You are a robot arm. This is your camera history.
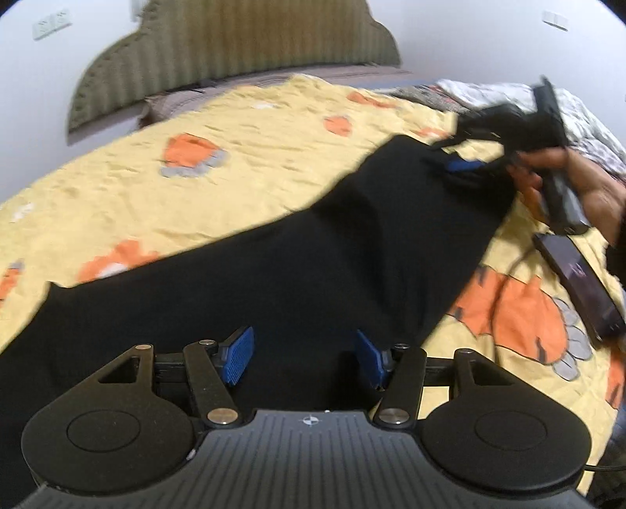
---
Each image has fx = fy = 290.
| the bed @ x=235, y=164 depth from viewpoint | 14.3 inches |
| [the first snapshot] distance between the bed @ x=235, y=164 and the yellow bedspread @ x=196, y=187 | 2.7 inches |
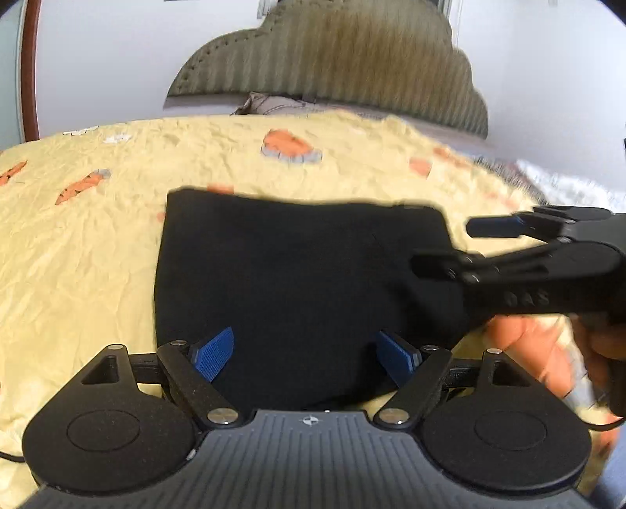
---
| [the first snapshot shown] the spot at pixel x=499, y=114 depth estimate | 9.1 inches |
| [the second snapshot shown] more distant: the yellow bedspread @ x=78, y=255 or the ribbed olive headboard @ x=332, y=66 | the ribbed olive headboard |
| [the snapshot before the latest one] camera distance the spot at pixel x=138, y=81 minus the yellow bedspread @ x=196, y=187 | 22.8 inches |
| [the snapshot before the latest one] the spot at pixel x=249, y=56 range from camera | 45.3 inches |
